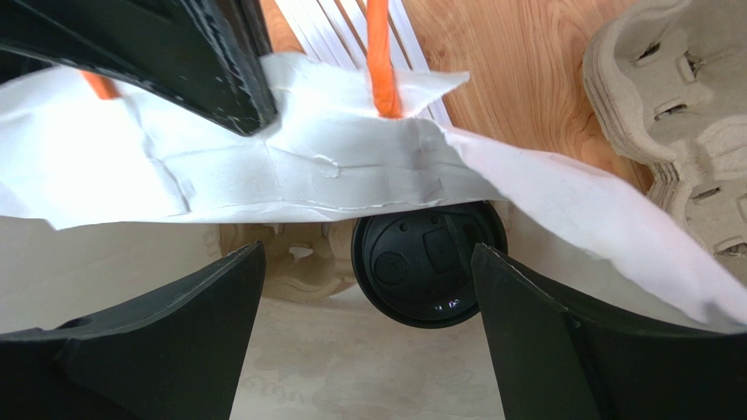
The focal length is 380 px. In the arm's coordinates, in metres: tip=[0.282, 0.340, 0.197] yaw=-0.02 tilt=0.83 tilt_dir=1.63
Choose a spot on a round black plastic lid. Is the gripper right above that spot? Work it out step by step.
Round black plastic lid: pixel (428, 263)
Spot straight below the gripper: (378, 233)
Gap right in the image ≈ 0.027 m
Gap up in the image ≈ -0.015 m
Image right, in the arm's axes = (cos(yaw), sin(yaw)) = (cos(-0.02), sin(-0.02)) = (1.000, -0.020)
Image up, in the arm's axes = (-sin(yaw), cos(yaw)) = (0.020, 1.000)
Move = gap right × image right + gap up × image up = 0.027 × (1.000, -0.020) + (-0.015) × (0.020, 1.000) = (0.027, -0.016) m
New position = tip + move = (0.282, 0.340) + (0.027, -0.016) = (0.309, 0.324) m
Length of the move = √(0.027² + (-0.016)²) = 0.031 m
Lined up (within 0.02 m)? 0.031 ≥ 0.02, so no
